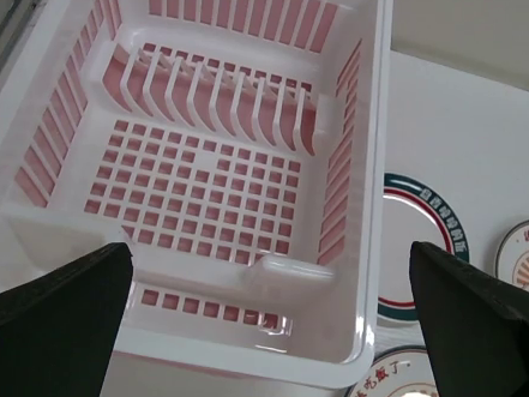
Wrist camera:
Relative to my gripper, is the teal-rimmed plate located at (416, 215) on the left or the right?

right

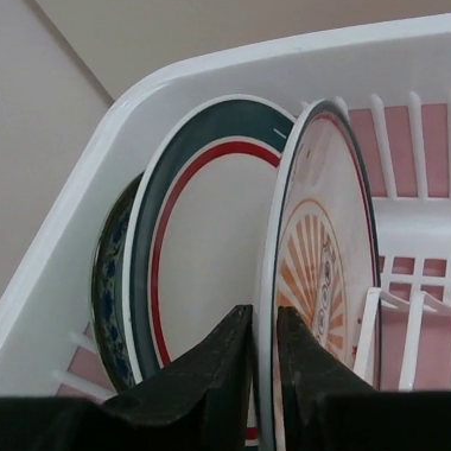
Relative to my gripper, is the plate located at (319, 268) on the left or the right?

right

